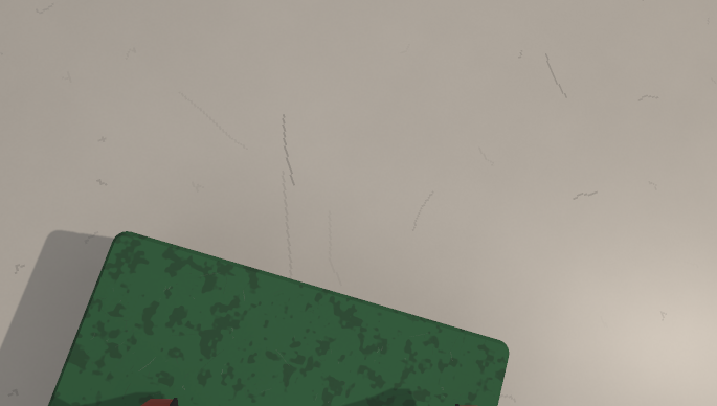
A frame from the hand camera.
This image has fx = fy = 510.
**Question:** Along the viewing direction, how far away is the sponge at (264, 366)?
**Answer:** 130 millimetres

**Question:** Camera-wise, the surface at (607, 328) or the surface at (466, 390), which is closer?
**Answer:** the surface at (466, 390)

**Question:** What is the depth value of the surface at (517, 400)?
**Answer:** 170 millimetres

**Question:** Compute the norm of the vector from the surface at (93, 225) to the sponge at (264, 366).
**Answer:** 79 millimetres

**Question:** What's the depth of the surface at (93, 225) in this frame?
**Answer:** 167 millimetres

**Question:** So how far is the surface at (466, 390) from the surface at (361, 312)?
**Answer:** 35 millimetres

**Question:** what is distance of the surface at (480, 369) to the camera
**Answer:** 135 millimetres

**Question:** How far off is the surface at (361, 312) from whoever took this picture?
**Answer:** 135 millimetres

